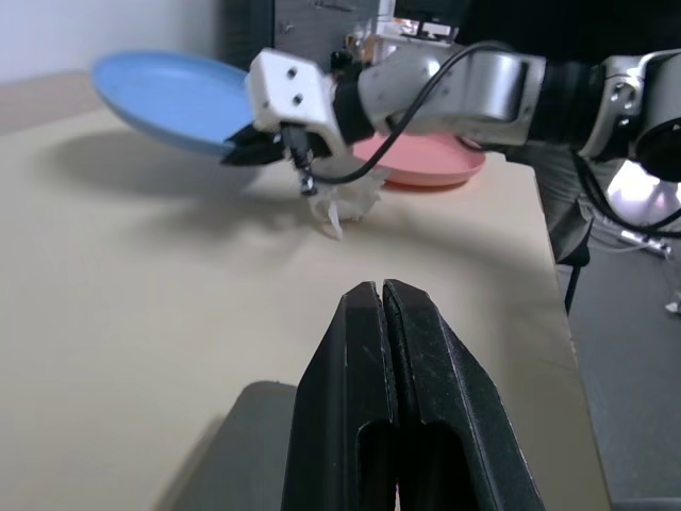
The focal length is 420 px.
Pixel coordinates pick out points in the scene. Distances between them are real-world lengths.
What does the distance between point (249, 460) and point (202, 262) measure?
0.536 ft

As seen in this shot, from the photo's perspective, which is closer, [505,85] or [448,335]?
[448,335]

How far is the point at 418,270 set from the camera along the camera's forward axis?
0.33 m

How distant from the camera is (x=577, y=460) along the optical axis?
0.688 feet

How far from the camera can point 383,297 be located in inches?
3.40

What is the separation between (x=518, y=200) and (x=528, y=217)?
44 mm

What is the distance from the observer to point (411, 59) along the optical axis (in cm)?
29.4

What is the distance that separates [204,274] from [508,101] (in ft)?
0.78

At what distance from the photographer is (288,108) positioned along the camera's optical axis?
279mm

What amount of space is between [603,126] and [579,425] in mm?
186

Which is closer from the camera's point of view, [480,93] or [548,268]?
[480,93]

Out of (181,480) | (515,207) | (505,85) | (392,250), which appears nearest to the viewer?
(181,480)

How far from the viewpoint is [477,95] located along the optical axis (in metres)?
0.28

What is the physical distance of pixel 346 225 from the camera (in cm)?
37.9

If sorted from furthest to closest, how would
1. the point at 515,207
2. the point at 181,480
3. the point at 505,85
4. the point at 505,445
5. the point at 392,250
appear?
the point at 515,207 > the point at 392,250 > the point at 505,85 > the point at 181,480 > the point at 505,445

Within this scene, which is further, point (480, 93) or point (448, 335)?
point (480, 93)

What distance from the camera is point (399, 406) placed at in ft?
0.20

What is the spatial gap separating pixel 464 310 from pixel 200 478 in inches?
7.86

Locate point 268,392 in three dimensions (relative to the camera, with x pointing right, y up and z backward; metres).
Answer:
(-0.037, -0.069, -0.213)

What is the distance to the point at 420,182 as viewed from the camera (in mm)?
457

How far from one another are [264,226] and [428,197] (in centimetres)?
18.7

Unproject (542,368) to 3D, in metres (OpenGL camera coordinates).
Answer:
(0.124, -0.069, -0.258)

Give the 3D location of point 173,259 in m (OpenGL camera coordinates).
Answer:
(-0.122, -0.001, -0.306)
